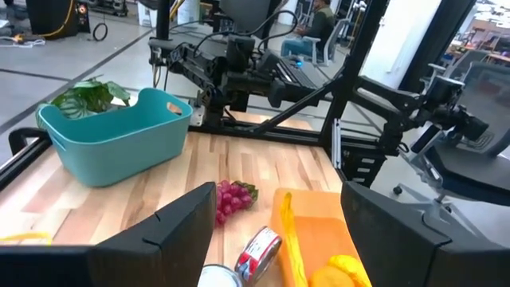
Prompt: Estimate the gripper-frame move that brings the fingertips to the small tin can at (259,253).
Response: 0.3 in left, 8.7 in down, 7.9 in forward.

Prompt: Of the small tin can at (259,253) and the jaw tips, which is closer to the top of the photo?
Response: The jaw tips.

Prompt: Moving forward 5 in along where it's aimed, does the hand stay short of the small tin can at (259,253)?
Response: Yep.

